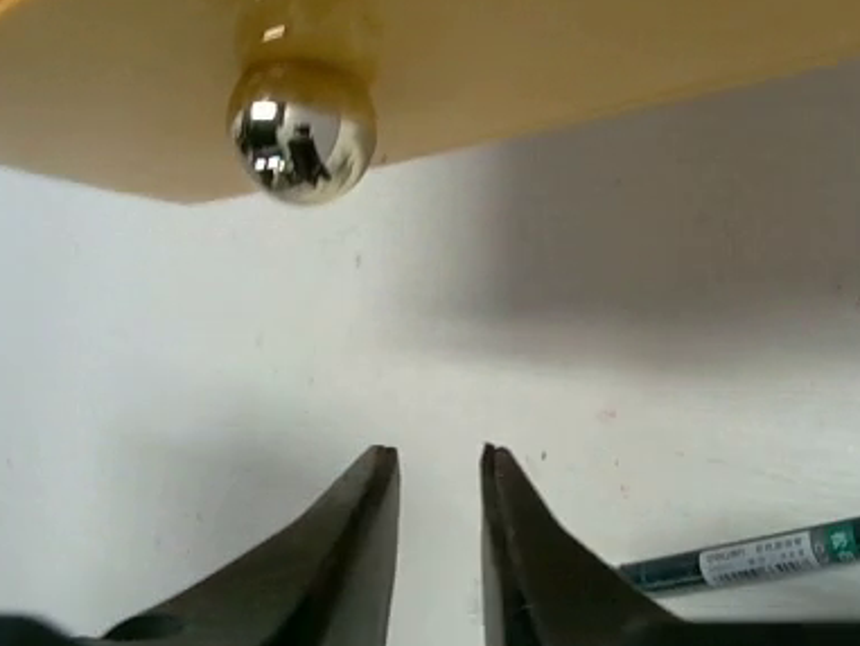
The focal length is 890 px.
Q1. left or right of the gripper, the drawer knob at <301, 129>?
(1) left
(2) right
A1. 1

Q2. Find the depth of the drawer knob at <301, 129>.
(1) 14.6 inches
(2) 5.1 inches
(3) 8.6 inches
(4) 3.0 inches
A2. 2

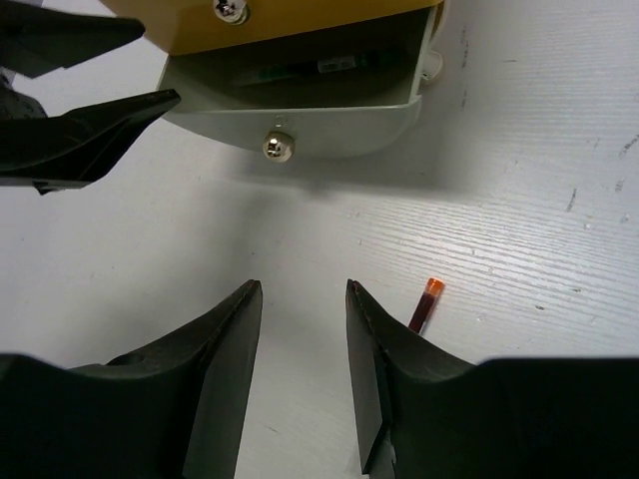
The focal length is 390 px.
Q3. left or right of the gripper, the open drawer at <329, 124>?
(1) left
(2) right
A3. 2

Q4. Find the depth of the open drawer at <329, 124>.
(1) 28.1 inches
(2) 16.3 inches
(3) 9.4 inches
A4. 3

